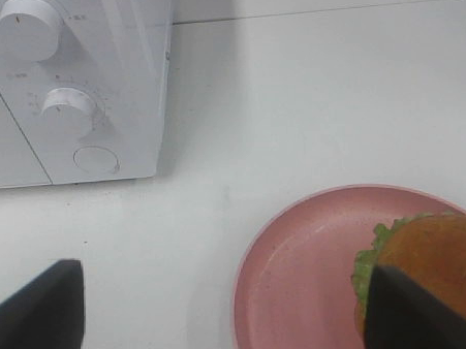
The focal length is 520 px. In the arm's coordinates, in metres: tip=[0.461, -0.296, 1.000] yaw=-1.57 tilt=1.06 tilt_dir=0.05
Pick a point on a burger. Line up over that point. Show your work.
Burger: pixel (463, 282)
Spot straight below the gripper: below the image
Gap right in the image ≈ 0.111 m
Gap up in the image ≈ 0.069 m
Image right, in the arm's axes = (cos(yaw), sin(yaw)) = (cos(-1.57), sin(-1.57)) = (0.001, -1.000)
Image up, in the arm's axes = (-sin(yaw), cos(yaw)) = (1.000, 0.001)
Move = gap right * image right + gap up * image up = 0.111 * (0.001, -1.000) + 0.069 * (1.000, 0.001) = (0.069, -0.111) m
Goal = tip + move = (0.461, -0.296) + (0.069, -0.111) = (0.530, -0.407) m
Distance to move = sqrt(0.069^2 + (-0.111)^2) = 0.131 m
Lined up already (within 0.02 m)? 0.131 >= 0.02, so no
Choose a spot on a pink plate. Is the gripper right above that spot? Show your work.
Pink plate: pixel (298, 317)
Spot straight below the gripper: below the image
Gap right in the image ≈ 0.035 m
Gap up in the image ≈ 0.097 m
Image right, in the arm's axes = (cos(yaw), sin(yaw)) = (cos(-1.57), sin(-1.57)) = (0.001, -1.000)
Image up, in the arm's axes = (-sin(yaw), cos(yaw)) = (1.000, 0.001)
Move = gap right * image right + gap up * image up = 0.035 * (0.001, -1.000) + 0.097 * (1.000, 0.001) = (0.097, -0.035) m
Goal = tip + move = (0.461, -0.296) + (0.097, -0.035) = (0.558, -0.331) m
Distance to move = sqrt(0.097^2 + (-0.035)^2) = 0.103 m
Lined up (within 0.02 m)? 0.103 >= 0.02, so no
